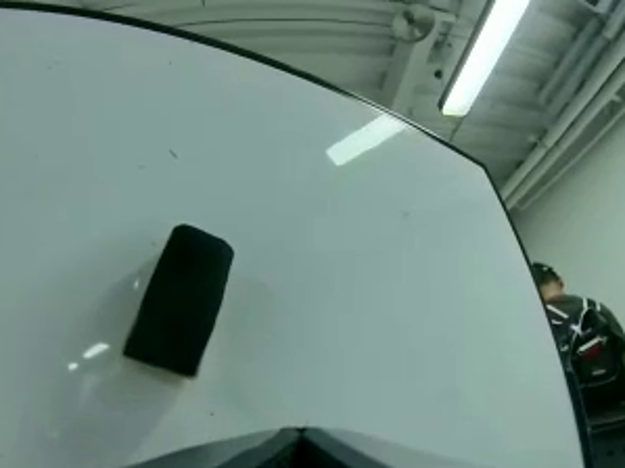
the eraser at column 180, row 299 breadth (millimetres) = 51
